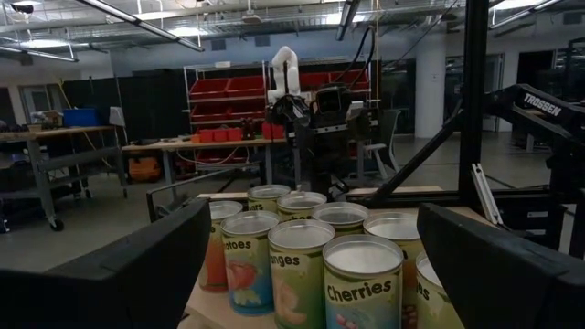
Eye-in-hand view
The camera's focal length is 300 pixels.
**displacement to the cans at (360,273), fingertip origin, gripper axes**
To get to the cans at (360,273): 3.9 centimeters to the right, 9.5 centimeters down and 8.5 centimeters forward.

